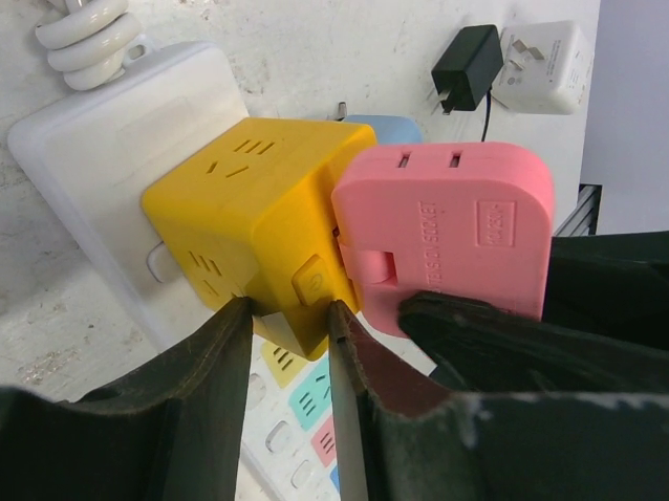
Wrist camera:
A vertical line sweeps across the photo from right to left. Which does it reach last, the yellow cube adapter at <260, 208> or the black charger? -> the yellow cube adapter
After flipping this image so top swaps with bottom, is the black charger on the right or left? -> right
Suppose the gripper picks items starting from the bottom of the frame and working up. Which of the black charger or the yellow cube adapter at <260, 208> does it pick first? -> the yellow cube adapter
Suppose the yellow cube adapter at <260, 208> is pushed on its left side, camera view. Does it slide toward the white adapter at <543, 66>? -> yes
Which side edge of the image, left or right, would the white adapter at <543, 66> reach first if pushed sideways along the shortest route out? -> right
